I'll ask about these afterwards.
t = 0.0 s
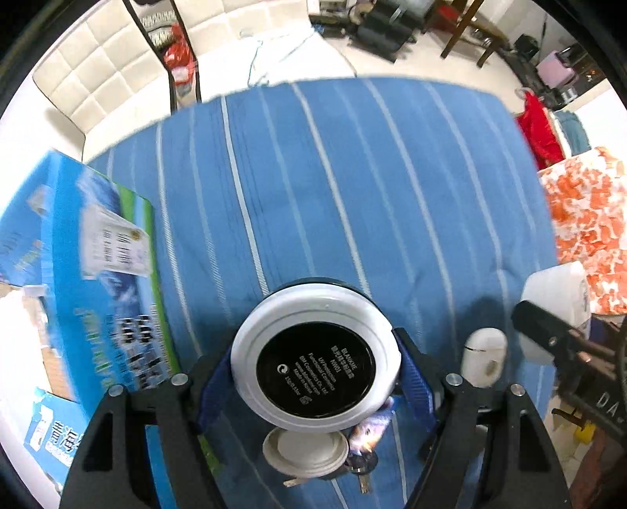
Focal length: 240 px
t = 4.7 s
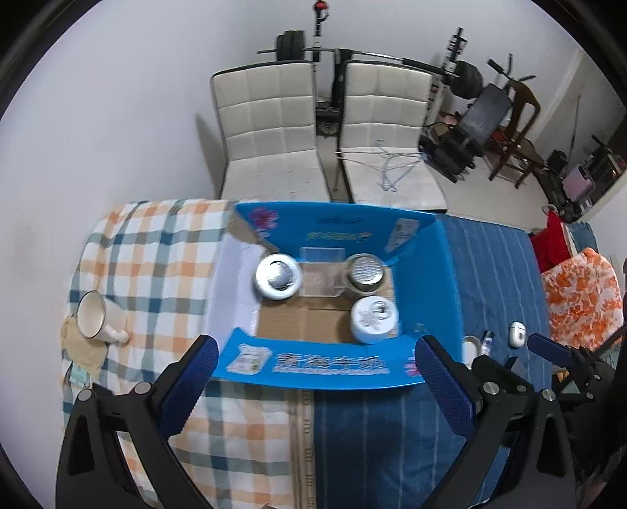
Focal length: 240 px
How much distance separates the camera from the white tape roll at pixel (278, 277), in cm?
36.9
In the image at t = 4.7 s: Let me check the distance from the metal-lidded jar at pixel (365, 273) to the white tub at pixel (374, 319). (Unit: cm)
7.0
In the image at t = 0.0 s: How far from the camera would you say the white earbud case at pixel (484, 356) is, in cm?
16.2
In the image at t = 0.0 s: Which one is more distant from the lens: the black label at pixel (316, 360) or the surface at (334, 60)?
surface at (334, 60)
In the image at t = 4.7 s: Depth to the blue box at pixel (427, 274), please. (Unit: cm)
34.2
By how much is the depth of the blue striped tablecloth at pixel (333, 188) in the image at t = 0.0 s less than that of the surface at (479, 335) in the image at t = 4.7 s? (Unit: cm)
19.3
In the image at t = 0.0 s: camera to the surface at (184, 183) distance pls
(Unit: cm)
17.5
